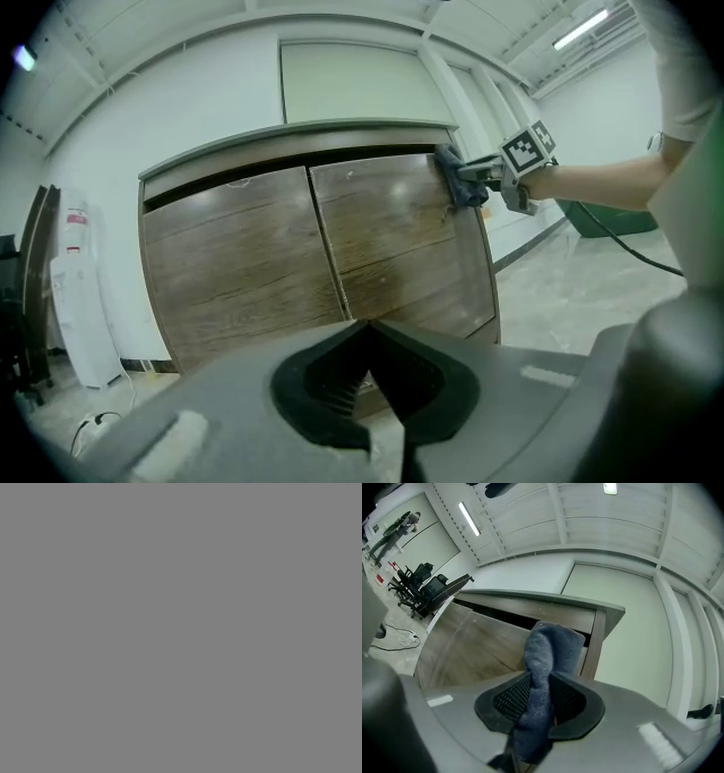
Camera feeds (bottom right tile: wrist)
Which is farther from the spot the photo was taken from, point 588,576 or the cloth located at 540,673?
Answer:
point 588,576
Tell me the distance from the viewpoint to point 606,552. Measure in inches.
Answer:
47.7
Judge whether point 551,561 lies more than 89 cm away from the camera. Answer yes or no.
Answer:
Yes
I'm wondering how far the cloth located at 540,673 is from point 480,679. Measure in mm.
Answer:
129
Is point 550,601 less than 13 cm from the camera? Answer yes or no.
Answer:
No
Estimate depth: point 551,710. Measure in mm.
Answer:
90
